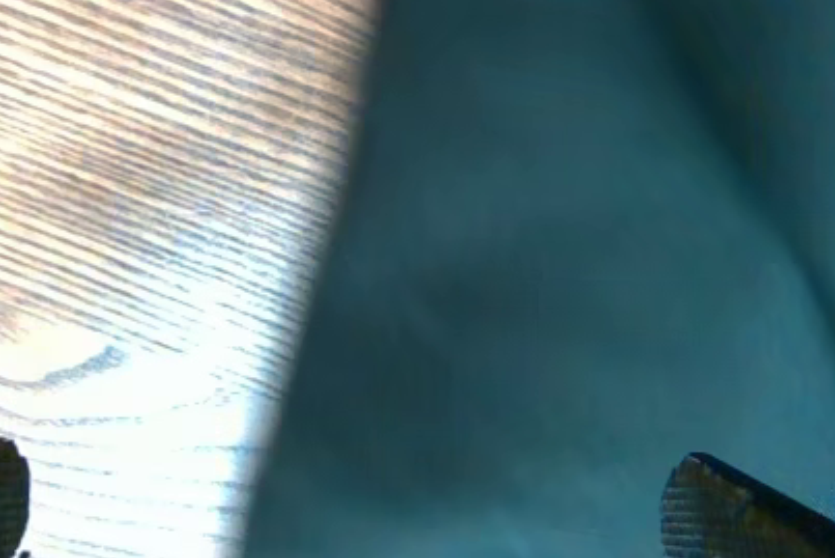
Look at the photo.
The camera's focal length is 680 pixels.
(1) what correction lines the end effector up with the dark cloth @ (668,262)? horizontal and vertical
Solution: right by 2.9 inches / up by 0.0 inches
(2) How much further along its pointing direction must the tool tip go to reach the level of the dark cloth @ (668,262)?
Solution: 2.6 inches
